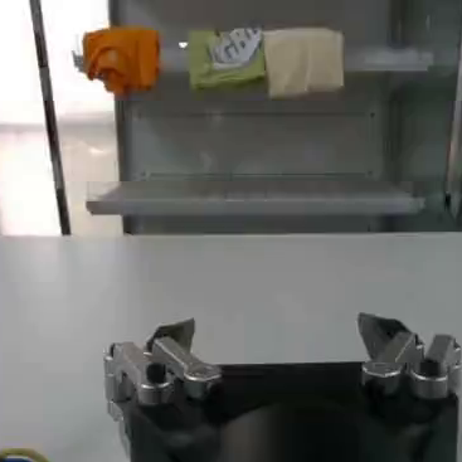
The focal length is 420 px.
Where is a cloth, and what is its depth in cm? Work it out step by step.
Position in the image: (305, 48)
Edges: (267, 64), (343, 57)
Apparent span = sqrt((343 - 267)^2 + (64 - 57)^2) = 76 px
Actual span ≈ 18.7 cm
Depth = focal length * actual span / apparent span = 420 * 18.7 / 76 = 103.3 cm
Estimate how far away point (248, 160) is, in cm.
143.9
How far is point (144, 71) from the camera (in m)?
1.001
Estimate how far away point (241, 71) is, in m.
1.003
